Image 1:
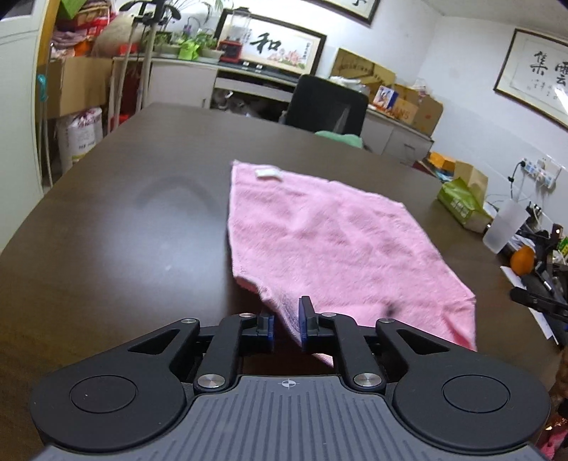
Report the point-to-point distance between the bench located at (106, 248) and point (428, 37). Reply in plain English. The distance separating the bench located at (106, 248) and point (428, 37) is roughly 279.9 cm.
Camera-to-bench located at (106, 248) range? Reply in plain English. From where the picture was taken, the bench located at (106, 248) is about 19.2 cm away.
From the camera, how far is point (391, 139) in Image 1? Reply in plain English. From the lens, point (391, 139) in Image 1 is about 172.3 cm away.
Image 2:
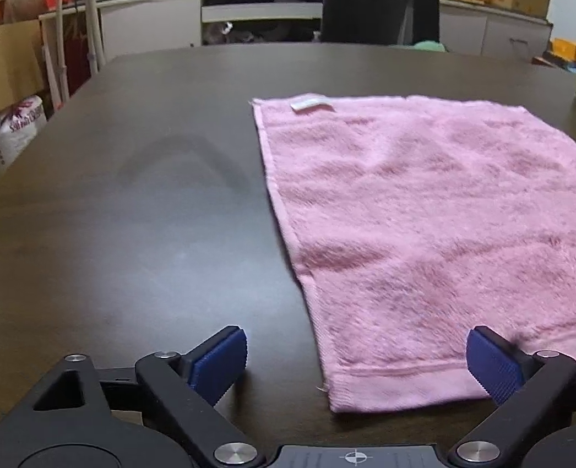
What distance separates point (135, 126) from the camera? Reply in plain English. Point (135, 126) is at a depth of 35.5 cm.
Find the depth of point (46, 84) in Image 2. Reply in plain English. Looking through the camera, point (46, 84) in Image 2 is about 148.8 cm away.
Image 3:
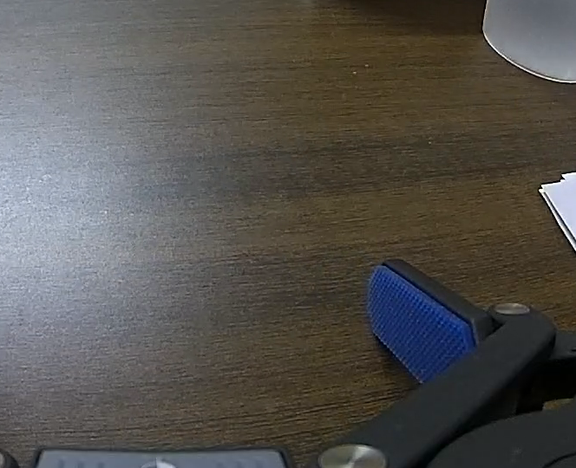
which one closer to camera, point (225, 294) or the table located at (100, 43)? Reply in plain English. Comparing point (225, 294) with the table located at (100, 43), the nearer to the camera is point (225, 294).
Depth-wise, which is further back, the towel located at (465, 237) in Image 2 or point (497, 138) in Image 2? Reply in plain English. From the camera's viewpoint, the farther of the towel located at (465, 237) in Image 2 and point (497, 138) in Image 2 is point (497, 138) in Image 2.
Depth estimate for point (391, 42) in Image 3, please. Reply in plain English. The camera is separated from point (391, 42) in Image 3 by 24.5 cm.
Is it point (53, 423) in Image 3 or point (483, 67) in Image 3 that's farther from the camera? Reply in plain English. When point (53, 423) in Image 3 and point (483, 67) in Image 3 are compared by camera distance, the farther is point (483, 67) in Image 3.
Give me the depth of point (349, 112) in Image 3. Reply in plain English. From where the picture was taken, point (349, 112) in Image 3 is about 21.2 cm away.
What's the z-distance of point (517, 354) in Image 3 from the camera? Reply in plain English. Seen from the camera, point (517, 354) in Image 3 lies at a depth of 8.5 cm.
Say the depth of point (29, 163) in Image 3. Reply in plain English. The camera sees point (29, 163) in Image 3 at a depth of 17.7 cm.
